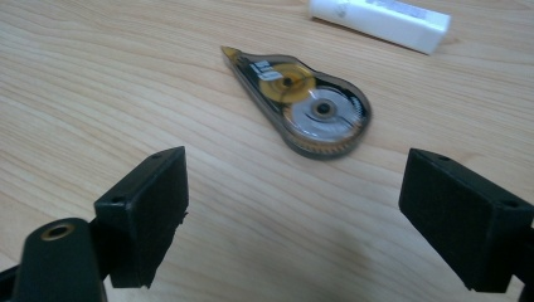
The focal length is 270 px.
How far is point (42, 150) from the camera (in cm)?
14.7
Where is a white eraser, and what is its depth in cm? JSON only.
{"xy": [379, 19], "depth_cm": 18.0}
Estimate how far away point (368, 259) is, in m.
0.12
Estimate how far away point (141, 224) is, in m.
0.07
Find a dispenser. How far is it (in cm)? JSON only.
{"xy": [300, 106], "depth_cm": 14.4}
